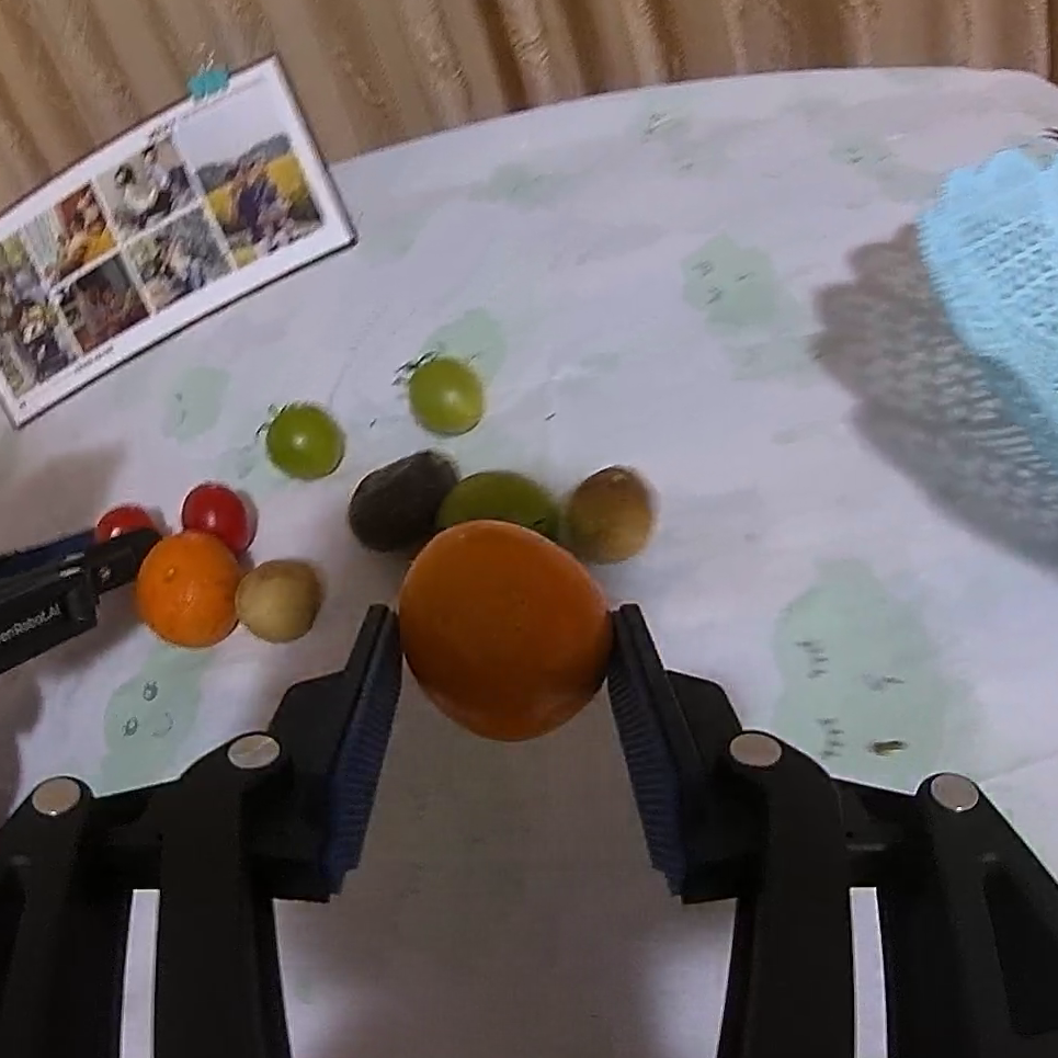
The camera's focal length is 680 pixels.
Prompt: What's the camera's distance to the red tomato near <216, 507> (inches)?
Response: Depth: 9.2 inches.

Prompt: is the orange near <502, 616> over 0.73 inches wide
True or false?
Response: True.

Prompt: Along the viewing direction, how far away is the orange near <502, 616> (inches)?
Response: Close to 4.3 inches.

